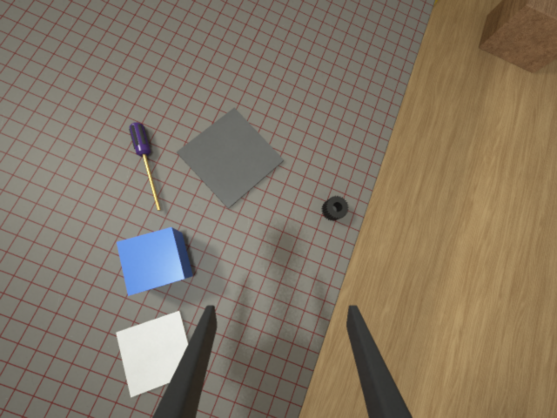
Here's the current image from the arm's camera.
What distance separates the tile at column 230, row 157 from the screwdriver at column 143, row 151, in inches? About 3.9 inches apart.
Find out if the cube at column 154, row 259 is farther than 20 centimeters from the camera Yes.
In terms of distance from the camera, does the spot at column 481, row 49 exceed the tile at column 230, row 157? Yes.
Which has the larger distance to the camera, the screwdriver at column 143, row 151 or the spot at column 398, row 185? The more distant is the spot at column 398, row 185.
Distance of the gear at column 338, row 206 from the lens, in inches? 13.9 inches.
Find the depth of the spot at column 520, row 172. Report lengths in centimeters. 116.0 centimeters or so.
